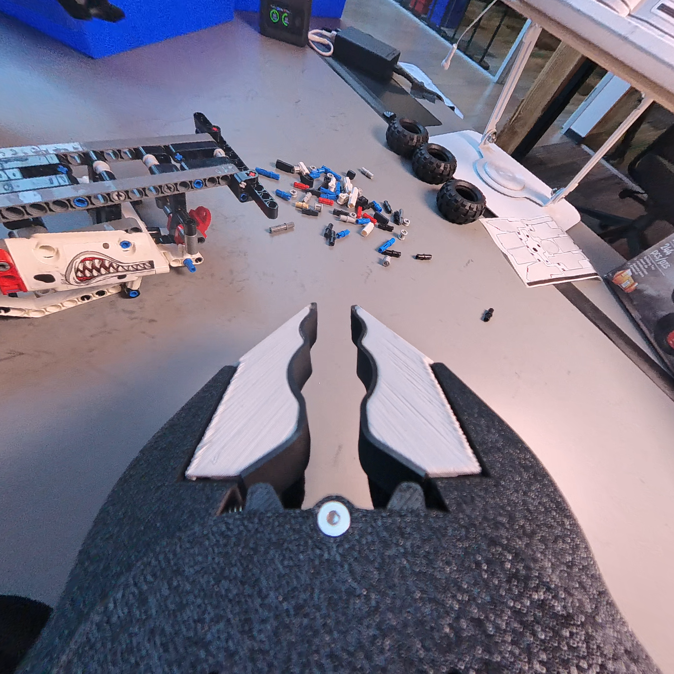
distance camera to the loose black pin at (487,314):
264 mm
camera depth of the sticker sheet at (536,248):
339 mm
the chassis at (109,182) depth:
142 mm
